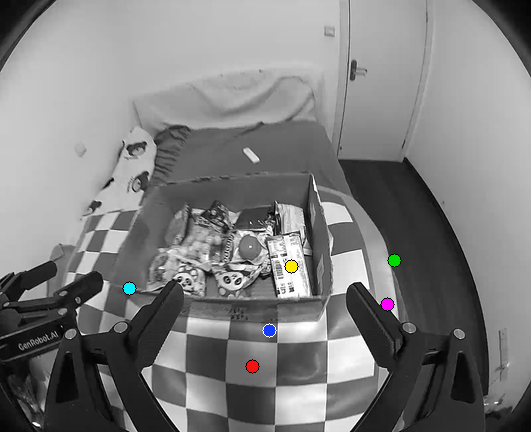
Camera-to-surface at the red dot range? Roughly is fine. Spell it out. twenty-five centimetres
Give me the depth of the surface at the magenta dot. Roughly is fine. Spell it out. twenty-seven centimetres
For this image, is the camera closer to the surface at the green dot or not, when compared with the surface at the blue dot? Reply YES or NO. NO
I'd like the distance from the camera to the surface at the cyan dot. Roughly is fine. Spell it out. twenty-four centimetres
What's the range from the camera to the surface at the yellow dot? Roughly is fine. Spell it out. thirty-one centimetres
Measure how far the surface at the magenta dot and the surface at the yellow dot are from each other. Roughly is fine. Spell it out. eighteen centimetres
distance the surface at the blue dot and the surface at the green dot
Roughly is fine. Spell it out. one hundred twenty centimetres
